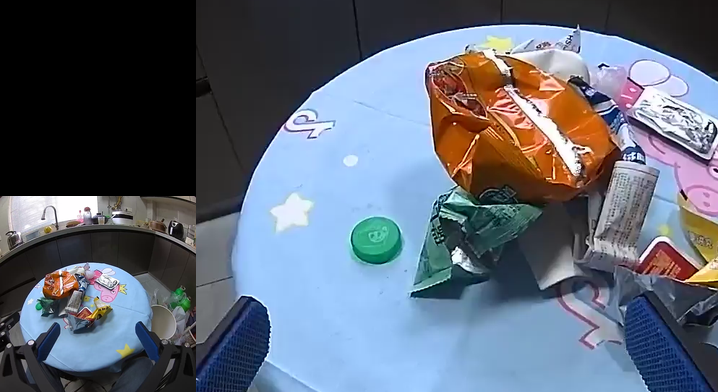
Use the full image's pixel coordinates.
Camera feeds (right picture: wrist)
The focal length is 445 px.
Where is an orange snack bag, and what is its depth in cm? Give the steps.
Location: (520, 129)
Edge pixels: (430, 117), (616, 139)
Size in pixels = sqrt((616 - 430)**2 + (139 - 117)**2) = 187 px
True size ~ 13.0 cm
Distance from the camera = focal length * true size / size in pixels = 445 * 13.0 / 187 = 30.9 cm
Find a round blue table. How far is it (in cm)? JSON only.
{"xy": [462, 382], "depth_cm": 24.2}
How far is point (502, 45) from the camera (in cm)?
52.5
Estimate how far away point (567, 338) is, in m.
0.262
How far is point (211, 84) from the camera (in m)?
0.823
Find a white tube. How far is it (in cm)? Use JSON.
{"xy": [622, 216], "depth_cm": 27.6}
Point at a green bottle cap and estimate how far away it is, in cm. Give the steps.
Location: (376, 237)
Edge pixels: (350, 240), (402, 240)
Size in pixels = 402 - 350 = 52 px
True size ~ 3.8 cm
Distance from the camera = focal length * true size / size in pixels = 445 * 3.8 / 52 = 32.5 cm
